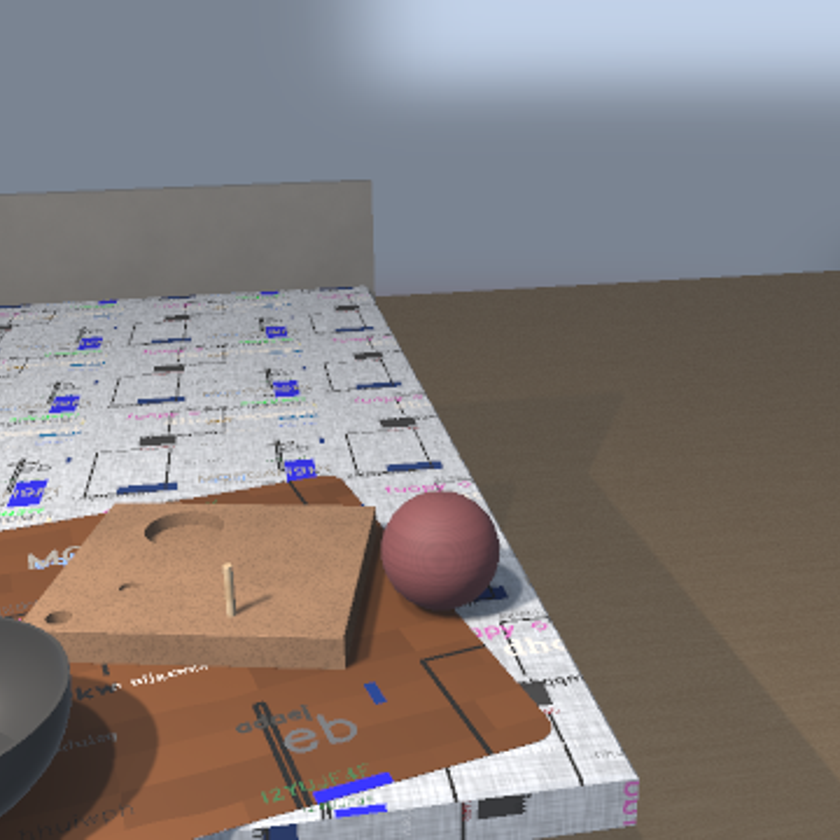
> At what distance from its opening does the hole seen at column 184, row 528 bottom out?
1.0 cm
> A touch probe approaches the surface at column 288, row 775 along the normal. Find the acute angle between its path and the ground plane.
90°
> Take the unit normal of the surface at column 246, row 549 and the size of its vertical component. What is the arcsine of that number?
90°
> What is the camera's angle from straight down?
70°
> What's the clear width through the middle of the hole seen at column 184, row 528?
4.9 cm
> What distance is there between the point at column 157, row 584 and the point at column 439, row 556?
16.2 cm
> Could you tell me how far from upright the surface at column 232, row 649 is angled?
0°
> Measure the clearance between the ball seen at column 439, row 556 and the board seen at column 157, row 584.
1.5 cm
